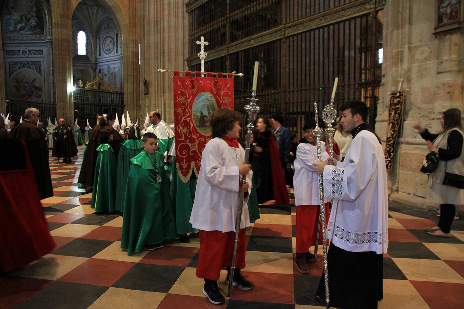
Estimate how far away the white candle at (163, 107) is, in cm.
406.2
